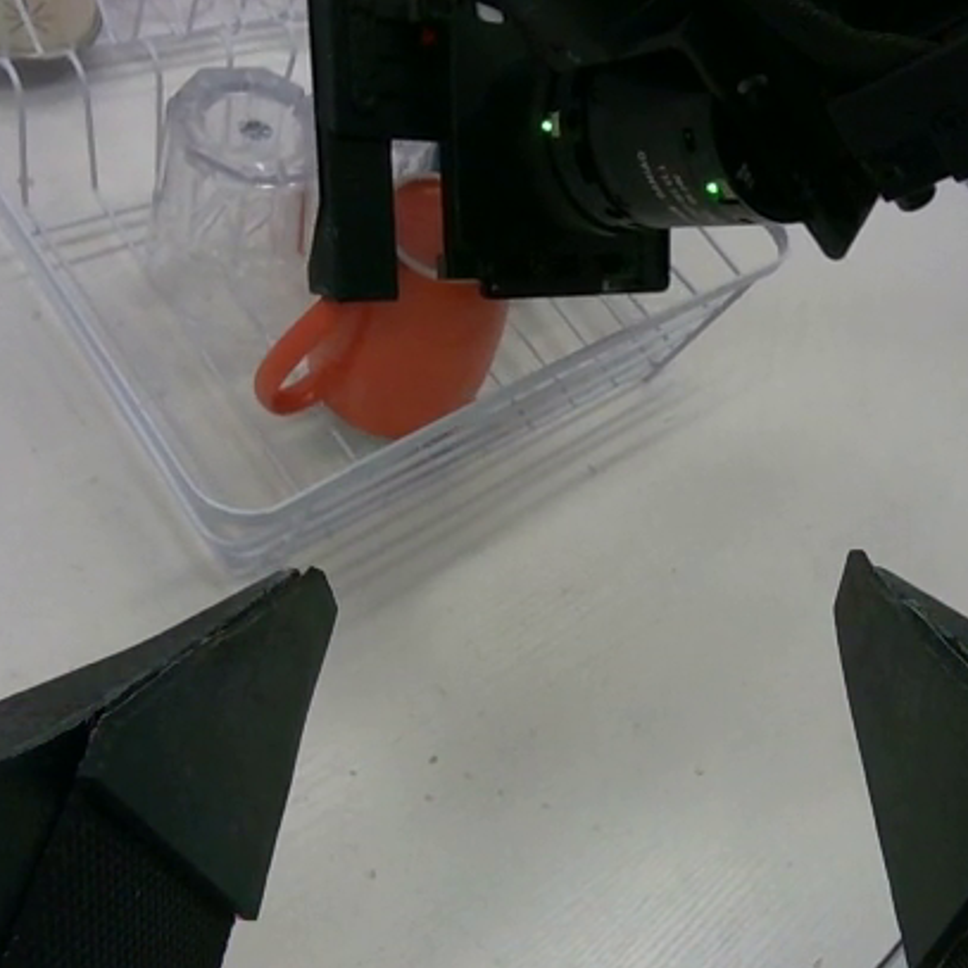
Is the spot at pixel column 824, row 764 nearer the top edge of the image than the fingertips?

no

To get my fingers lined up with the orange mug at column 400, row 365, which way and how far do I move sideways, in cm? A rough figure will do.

8 to the left

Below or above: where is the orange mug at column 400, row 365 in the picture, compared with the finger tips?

above

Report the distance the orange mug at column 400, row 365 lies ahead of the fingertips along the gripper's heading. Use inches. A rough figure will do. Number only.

8

